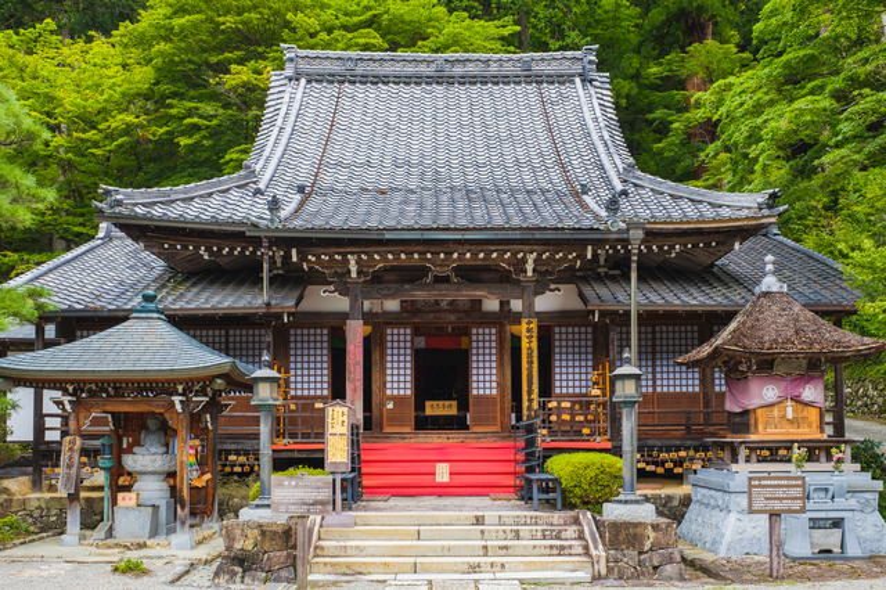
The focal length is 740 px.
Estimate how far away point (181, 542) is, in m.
10.180
